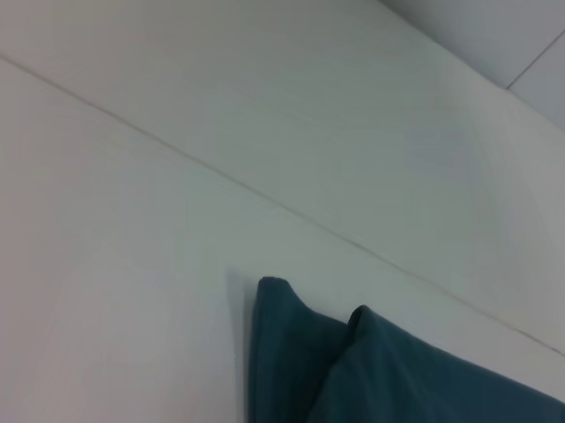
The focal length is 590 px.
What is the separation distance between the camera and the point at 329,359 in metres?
0.27

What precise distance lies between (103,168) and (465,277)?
0.26m

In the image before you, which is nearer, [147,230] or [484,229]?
[147,230]

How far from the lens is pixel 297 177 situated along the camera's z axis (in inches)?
14.49

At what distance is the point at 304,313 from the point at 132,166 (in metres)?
0.11

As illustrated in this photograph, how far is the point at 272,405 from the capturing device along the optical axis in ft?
0.75

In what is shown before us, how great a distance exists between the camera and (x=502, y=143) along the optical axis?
707 mm

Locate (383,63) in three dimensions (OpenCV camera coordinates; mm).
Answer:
(108, -159, 644)

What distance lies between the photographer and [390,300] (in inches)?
13.16

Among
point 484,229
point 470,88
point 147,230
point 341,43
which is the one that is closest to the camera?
point 147,230

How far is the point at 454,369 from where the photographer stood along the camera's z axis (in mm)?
323

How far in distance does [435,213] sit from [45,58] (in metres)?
0.29

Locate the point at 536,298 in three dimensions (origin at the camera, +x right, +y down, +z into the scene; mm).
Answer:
(193, 66, 458)

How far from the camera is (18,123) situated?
0.841ft

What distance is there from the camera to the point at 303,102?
451mm

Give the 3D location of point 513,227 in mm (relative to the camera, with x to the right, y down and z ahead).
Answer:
(207, 14, 538)

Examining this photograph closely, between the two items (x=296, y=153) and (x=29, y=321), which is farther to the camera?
(x=296, y=153)

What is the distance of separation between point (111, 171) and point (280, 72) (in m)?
0.23

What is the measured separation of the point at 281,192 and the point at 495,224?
250 mm

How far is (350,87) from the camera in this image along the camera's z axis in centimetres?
53.4

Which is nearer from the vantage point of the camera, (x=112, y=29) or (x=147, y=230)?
(x=147, y=230)

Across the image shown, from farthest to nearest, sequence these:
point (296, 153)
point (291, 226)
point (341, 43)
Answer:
point (341, 43) > point (296, 153) > point (291, 226)

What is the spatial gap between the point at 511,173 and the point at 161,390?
0.53 metres
